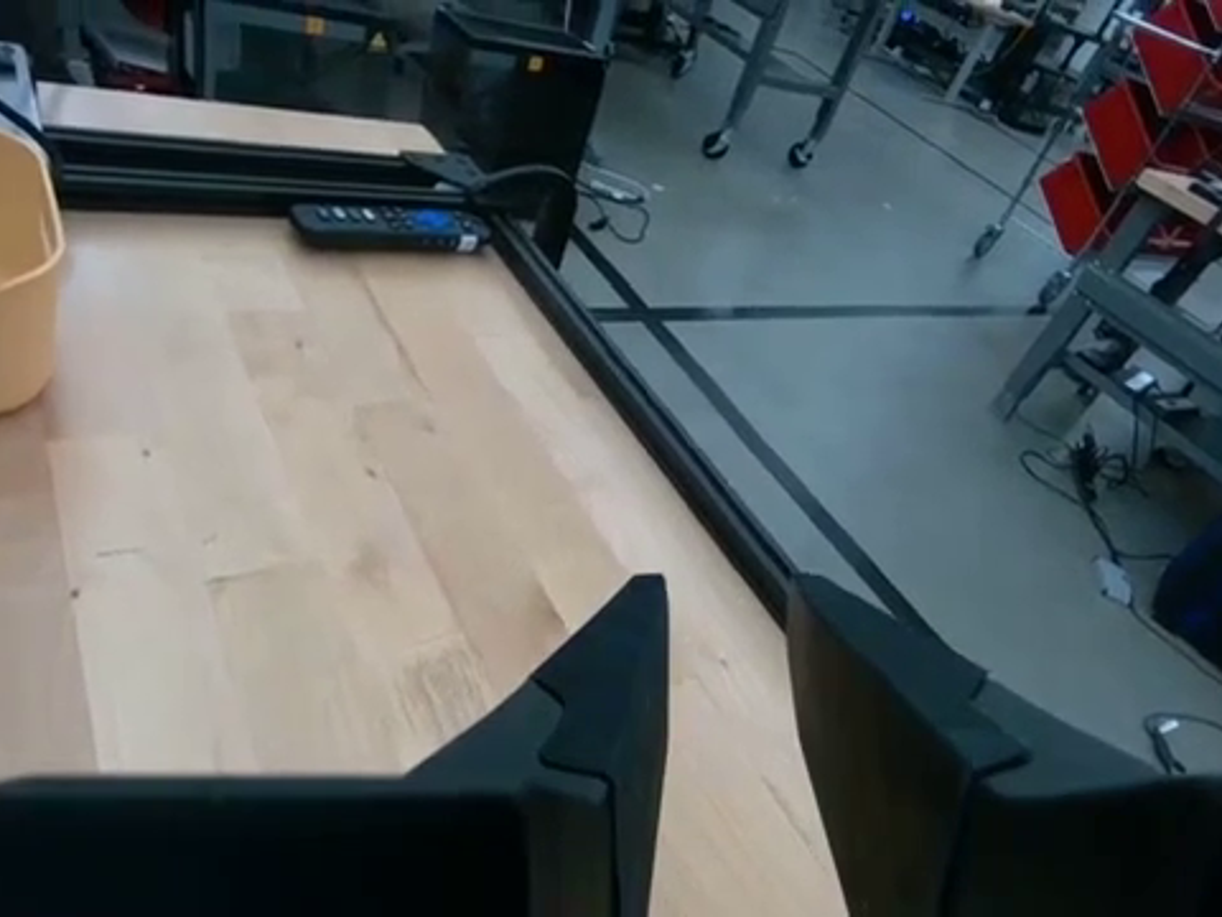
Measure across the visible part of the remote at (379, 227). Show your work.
Real span ≈ 13.5 cm
Edges: (293, 225), (486, 231)
Apparent span = √((486 − 293)² + (231 − 225)²) = 193 px
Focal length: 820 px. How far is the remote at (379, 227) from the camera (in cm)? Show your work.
Depth = focal length × real span / apparent span = 820 × 13.5 / 193 = 57.4 cm
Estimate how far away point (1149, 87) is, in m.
3.288
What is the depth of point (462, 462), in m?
0.448
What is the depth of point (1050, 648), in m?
1.888
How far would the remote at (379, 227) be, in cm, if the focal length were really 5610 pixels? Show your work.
Depth = focal length × real span / apparent span = 5610 × 13.5 / 193 = 392.4 cm
